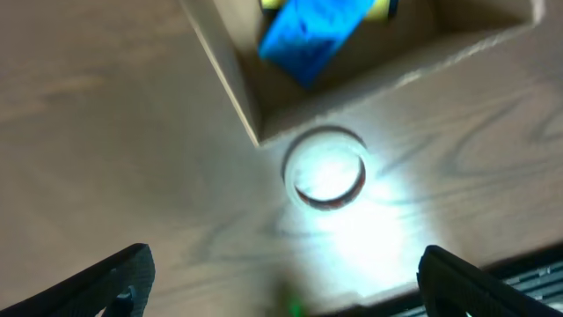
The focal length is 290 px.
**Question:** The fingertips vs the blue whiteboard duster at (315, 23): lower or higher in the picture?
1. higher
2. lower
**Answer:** 2. lower

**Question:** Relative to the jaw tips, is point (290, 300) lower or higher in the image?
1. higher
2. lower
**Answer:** 2. lower

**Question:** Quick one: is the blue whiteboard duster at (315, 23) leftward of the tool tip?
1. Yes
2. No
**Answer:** 2. No

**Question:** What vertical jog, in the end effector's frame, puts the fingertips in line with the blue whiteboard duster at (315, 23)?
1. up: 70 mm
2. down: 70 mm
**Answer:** 1. up: 70 mm

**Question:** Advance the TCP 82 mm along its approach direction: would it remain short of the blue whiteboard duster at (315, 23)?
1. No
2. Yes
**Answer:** 2. Yes

